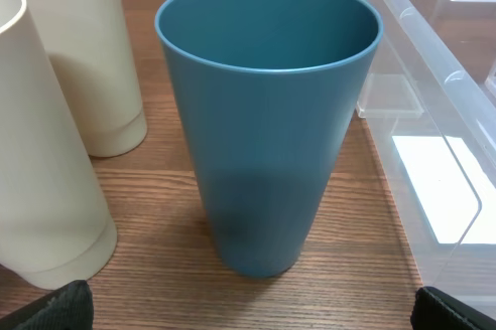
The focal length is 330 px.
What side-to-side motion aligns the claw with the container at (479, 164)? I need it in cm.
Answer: That's 10.5 cm right.
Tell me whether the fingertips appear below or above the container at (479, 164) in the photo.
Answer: The fingertips appear below the container at (479, 164) in the photo.
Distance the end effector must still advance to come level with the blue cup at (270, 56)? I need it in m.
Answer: Estimated 0.118 m.
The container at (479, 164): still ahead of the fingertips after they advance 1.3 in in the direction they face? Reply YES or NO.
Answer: YES
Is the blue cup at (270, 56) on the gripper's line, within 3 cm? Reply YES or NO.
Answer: NO
